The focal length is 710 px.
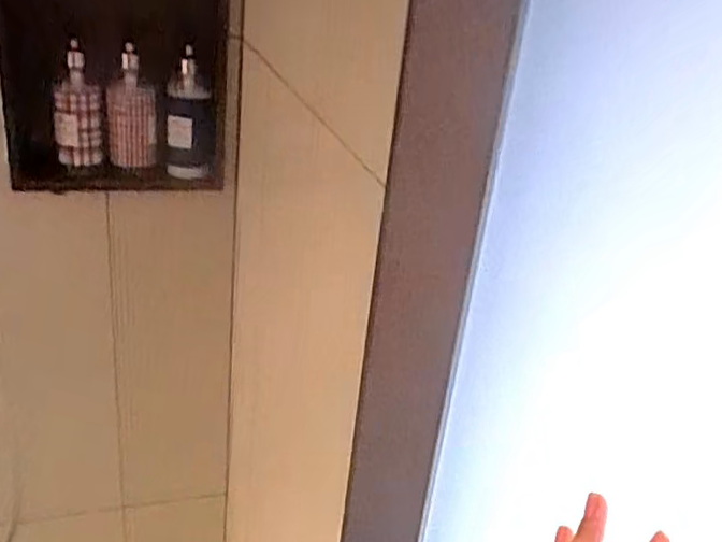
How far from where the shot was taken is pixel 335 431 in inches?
71.08

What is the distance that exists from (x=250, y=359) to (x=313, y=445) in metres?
0.310

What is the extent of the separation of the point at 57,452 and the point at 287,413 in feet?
2.435

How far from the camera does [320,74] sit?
2.608 feet

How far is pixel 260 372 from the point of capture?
67.33 inches

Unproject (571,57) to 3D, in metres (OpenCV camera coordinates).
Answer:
(0.147, -0.149, 0.500)

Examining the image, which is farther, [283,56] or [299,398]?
[299,398]

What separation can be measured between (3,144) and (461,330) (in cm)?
69.0

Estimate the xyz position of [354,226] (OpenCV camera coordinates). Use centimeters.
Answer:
(-1.2, -7.9, 127.1)

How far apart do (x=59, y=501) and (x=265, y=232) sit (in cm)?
57.5

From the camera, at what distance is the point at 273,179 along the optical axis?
1182 millimetres

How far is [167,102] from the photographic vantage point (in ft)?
3.434

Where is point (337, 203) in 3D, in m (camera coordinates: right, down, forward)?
(-0.039, -0.113, 1.203)

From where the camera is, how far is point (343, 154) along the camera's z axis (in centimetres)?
105.5

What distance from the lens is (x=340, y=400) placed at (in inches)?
68.41

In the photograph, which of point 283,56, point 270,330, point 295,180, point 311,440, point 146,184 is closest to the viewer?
point 283,56

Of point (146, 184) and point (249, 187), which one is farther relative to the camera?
point (249, 187)

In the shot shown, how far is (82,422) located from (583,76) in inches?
37.39

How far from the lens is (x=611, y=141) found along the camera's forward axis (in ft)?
1.987

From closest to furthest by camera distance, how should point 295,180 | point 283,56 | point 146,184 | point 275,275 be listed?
point 283,56 → point 146,184 → point 295,180 → point 275,275

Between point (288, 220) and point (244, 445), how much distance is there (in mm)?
792

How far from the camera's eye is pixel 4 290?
999 millimetres

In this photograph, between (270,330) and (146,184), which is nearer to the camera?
(146,184)
